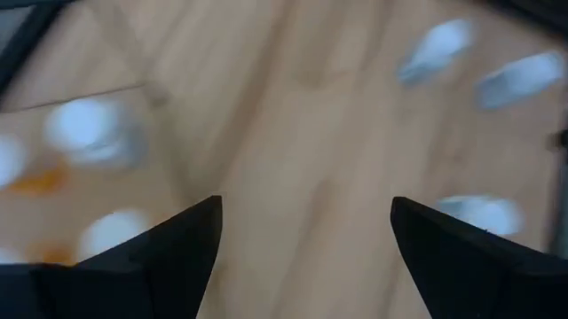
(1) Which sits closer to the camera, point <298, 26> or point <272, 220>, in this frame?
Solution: That's point <272, 220>.
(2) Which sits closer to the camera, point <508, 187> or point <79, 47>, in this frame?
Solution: That's point <79, 47>.
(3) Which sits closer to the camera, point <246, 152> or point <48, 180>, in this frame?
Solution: That's point <48, 180>.
